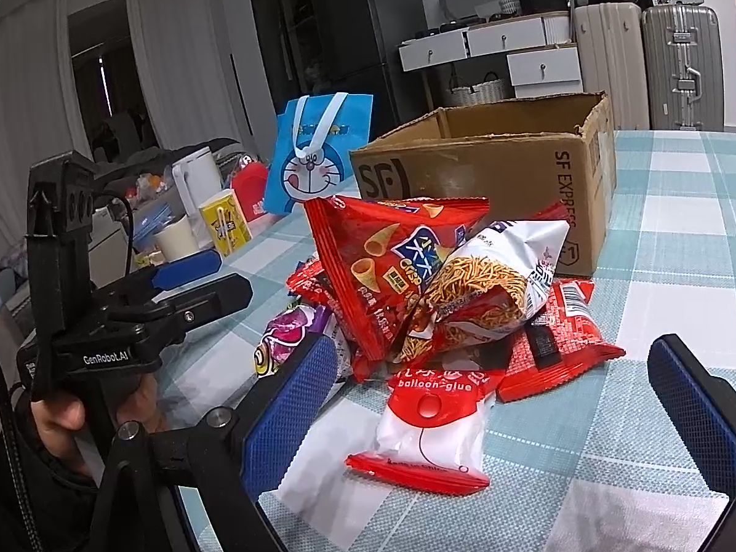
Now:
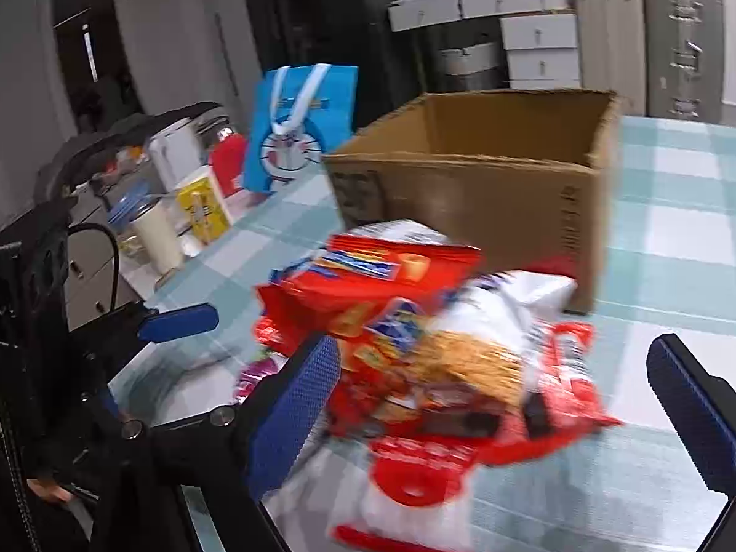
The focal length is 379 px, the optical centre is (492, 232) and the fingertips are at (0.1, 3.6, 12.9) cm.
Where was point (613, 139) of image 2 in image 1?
[605, 133]
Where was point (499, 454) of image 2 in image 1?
[510, 385]
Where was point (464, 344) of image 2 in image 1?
[476, 264]
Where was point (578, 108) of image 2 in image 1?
[572, 106]
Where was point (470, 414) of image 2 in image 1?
[482, 343]
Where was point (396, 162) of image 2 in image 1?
[415, 148]
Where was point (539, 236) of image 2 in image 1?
[539, 197]
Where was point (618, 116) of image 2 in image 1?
[611, 116]
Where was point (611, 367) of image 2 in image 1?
[612, 316]
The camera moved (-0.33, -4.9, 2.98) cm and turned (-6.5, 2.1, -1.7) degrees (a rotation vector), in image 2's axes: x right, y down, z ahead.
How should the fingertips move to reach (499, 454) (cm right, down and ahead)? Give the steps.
In image 1: (510, 385)
Lens distortion: too large to triangulate
Depth ≈ 15.7 cm
Right of the camera ≈ 0.3 cm
Down from the camera ≈ 10.5 cm
From the fingertips = (right, down, depth) - fingertips = (0.3, 10.5, 15.7) - (0.1, 3.6, 12.9) = (0.2, 6.9, 2.8) cm
If I closed now, would that point be between the fingertips? no
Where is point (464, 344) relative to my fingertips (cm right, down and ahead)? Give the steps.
In image 1: (476, 264)
Lens distortion: small
Without the rotation = (476, 264) rotated by (6.5, -2.1, 1.7) degrees = (462, 220)
Disparity in y = 220 - 344 = -124 px
Pixels from centre = 220 - 232 = -12 px
Depth = (focal length · move down - pixels from centre · move ahead) / disparity = (379 · (-4.9) - (-12) · 2.98) / (-124) = (-1857.1 - (-35.76)) / (-124) = -1821.34 / (-124) = 14.7 cm
Right of the camera ≈ -1.1 cm
Down from the camera ≈ 4.5 cm
From the fingertips = (right, down, depth) - fingertips = (-1.1, 4.5, 14.7) - (0.1, 3.6, 12.9) = (-1.2, 0.9, 1.8) cm
If I closed now, would that point be between the fingertips? no
